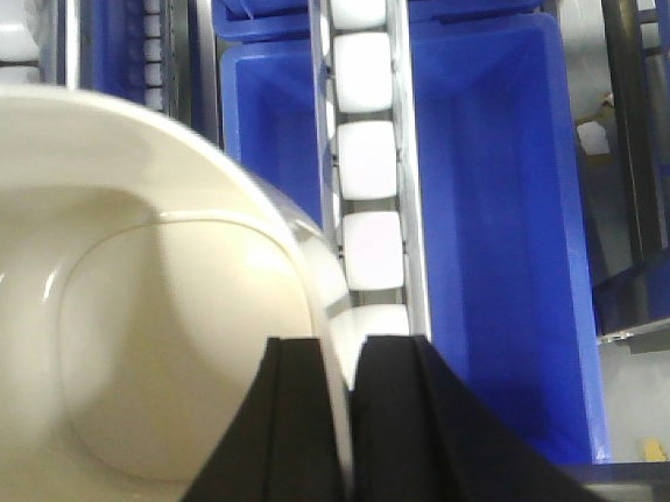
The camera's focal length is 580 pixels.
Q1. Judge whether point [460, 6] lies more than 110 cm away from the camera.
A1. no

Q2. What's the length of the vector from point [8, 465] to point [49, 181] in centimetres?
A2. It comes to 7.6 cm.

Q3. How much further from the lens than point [149, 390] is point [580, 343] in centimetres?
A3. Roughly 34.6 cm farther from the camera.

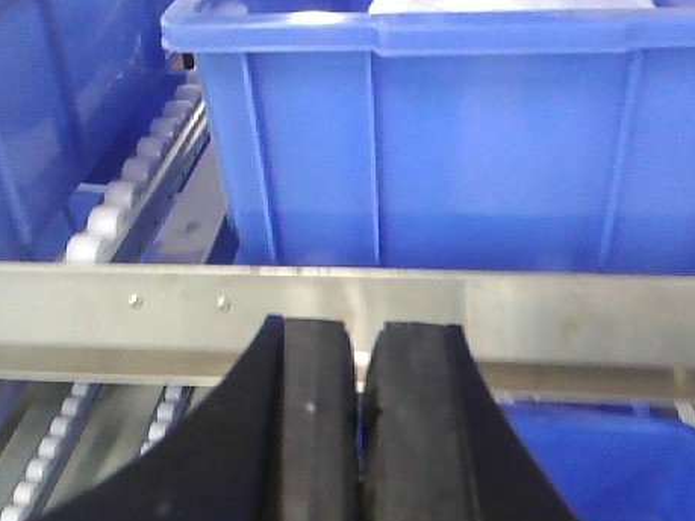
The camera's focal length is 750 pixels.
Q4. Judge whether point [303, 85] lies more than 80 cm away from the camera.
A4. no

Q5. What's the length of the vector from point [645, 297] to point [303, 85] in centimetres?
A5. It comes to 23.2 cm.

